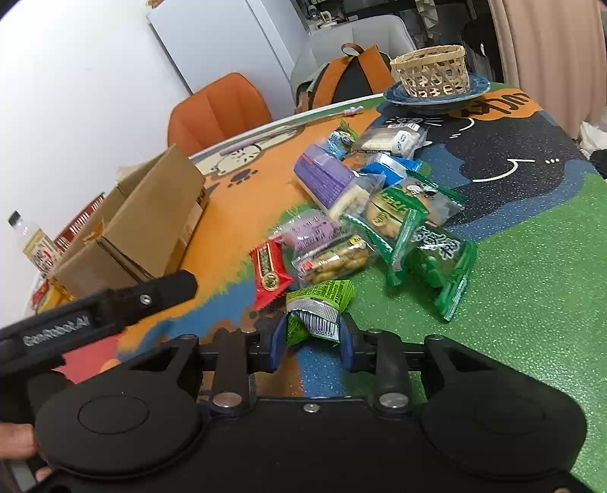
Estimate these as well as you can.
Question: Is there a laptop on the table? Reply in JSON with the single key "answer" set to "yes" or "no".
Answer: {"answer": "no"}

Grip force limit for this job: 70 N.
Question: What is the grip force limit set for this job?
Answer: The grip force limit is 70 N.

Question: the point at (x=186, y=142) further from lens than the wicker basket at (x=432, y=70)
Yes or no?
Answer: Yes.

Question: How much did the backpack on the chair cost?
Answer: Can't tell from the photo.

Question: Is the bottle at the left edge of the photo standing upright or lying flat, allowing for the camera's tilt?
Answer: The bottle is standing upright.

